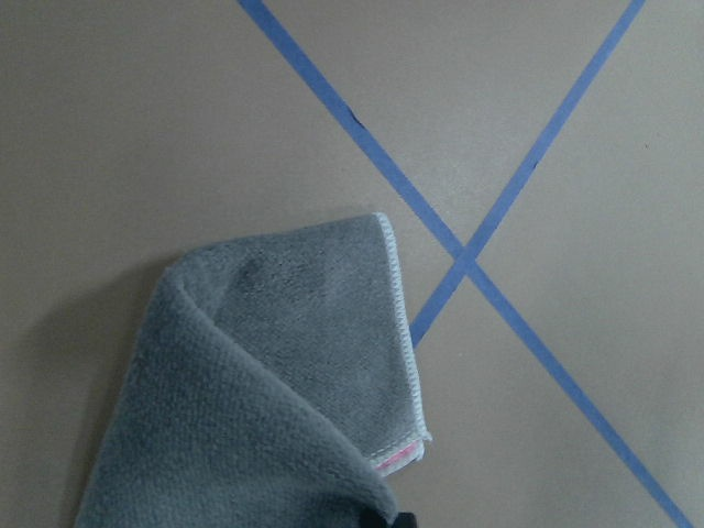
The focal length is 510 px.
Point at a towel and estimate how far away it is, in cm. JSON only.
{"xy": [267, 411], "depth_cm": 18.9}
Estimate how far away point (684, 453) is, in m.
0.369
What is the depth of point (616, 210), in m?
0.350
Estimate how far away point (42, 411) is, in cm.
18.2
